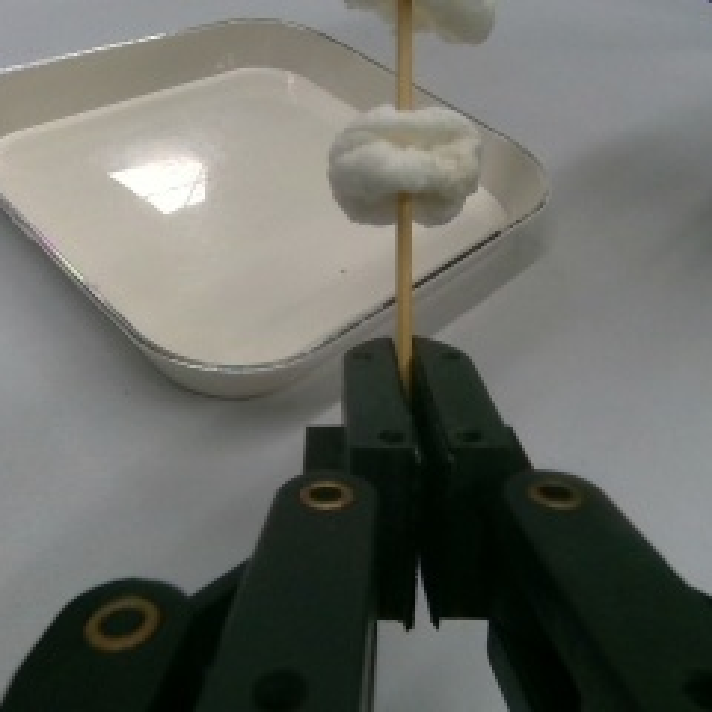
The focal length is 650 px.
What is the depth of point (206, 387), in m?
0.148
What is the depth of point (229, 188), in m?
0.209
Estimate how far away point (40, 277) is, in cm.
17.5
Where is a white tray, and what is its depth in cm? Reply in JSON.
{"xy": [140, 143], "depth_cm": 21.9}
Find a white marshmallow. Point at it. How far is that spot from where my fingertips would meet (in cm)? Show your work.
Where the fingertips would meet: at (387, 399), depth: about 11.4 cm
White marshmallow: at (404, 152), depth: about 8.4 cm
Forward = object depth - fingertip depth = 8.4 - 11.4 = -3.0 cm
Right of the fingertips: about 0.0 cm
Down from the fingertips: about -3.4 cm
Straight-line distance = sqrt(forward^2 + right^2 + down^2) = sqrt((-3.0)^2 + 0.0^2 + (-3.4)^2) = 4.5 cm
